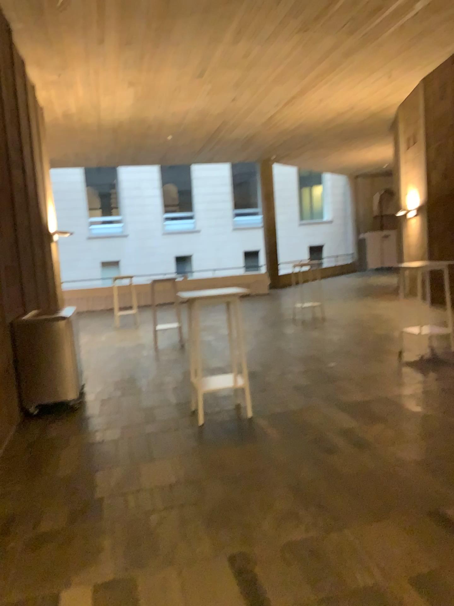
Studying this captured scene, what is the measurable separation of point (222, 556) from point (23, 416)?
10.3 ft

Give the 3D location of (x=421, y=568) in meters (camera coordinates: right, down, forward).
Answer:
(0.91, 1.27, 2.36)

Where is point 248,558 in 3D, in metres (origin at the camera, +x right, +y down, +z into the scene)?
(0.11, 1.31, 2.52)

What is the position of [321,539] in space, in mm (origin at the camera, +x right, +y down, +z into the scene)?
(499, 1270, 2639)

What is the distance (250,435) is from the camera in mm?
4234

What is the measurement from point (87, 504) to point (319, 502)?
1463 mm

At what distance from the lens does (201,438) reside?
4.26 meters

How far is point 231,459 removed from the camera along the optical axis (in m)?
3.78

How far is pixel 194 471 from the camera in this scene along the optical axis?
3.62 meters

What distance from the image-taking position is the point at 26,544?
9.32ft

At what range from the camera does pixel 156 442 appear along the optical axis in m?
4.22

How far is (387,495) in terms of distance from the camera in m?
3.06

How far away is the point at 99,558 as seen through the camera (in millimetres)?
2623

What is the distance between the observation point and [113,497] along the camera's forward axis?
3303mm
